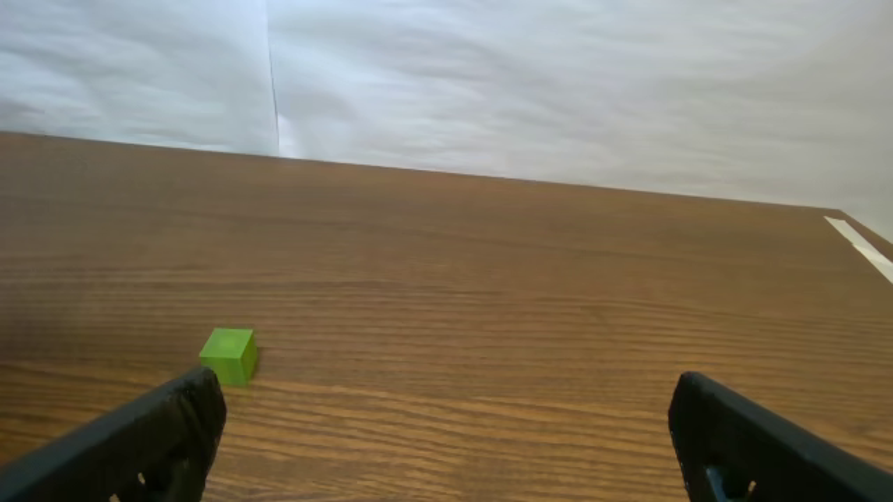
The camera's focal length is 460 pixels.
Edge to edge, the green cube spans 3.6cm.
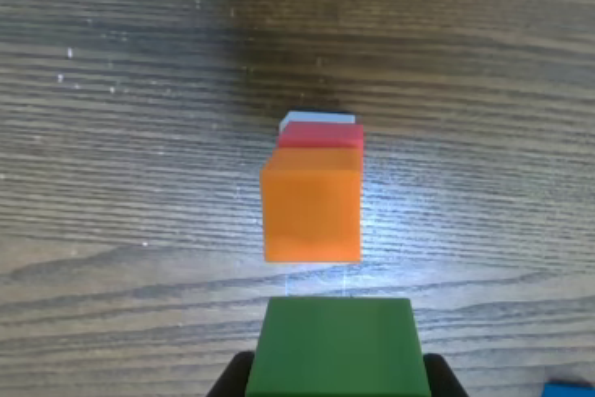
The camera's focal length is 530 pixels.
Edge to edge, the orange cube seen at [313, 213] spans 2.5cm.
